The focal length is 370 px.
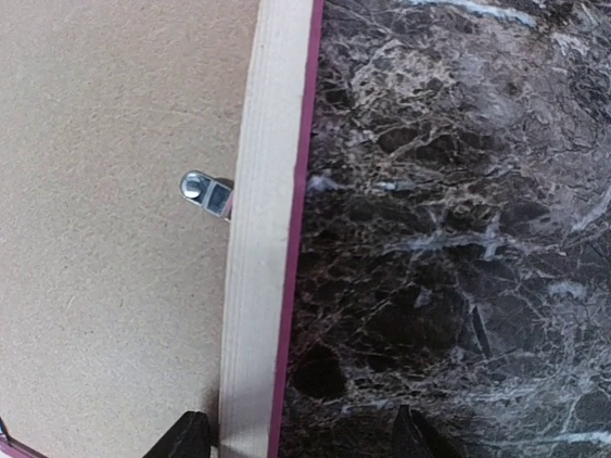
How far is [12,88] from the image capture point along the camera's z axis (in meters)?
0.105

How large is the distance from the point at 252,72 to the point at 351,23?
0.131ft

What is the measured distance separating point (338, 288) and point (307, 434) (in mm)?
48

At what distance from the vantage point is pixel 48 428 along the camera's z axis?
102 millimetres

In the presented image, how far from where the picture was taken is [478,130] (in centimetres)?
9.8

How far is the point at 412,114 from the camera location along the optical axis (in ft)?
0.329

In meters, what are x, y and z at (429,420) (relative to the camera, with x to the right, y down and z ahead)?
(0.038, 0.058, 0.098)

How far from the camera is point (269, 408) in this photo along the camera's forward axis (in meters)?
0.086

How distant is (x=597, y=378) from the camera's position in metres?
0.091

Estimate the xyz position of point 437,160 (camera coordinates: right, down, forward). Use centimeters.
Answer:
(3.7, -2.0, 9.9)

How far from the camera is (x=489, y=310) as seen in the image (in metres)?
0.097

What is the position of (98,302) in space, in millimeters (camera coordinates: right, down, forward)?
(-62, 22, 98)

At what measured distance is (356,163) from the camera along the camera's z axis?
102 mm

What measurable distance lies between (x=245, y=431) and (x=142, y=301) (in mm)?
46

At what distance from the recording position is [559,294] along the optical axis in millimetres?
94

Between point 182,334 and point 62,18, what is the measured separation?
4.78 inches

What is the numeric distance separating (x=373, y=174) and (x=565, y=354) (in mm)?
84
